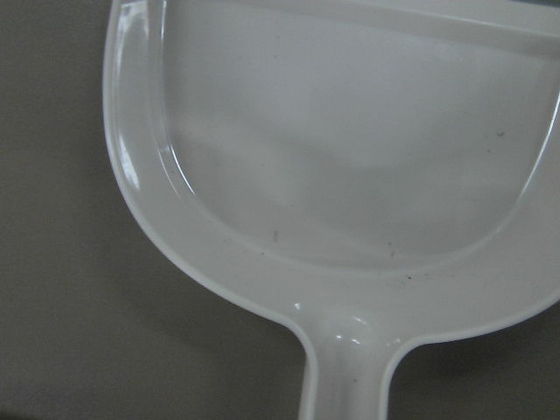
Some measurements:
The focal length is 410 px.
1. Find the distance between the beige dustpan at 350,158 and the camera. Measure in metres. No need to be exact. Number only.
0.21
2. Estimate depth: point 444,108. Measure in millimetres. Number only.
205
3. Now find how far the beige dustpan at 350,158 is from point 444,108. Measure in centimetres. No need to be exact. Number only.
5
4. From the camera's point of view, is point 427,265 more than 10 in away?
no
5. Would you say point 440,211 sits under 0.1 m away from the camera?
no
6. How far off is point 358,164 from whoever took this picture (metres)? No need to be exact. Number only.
0.21
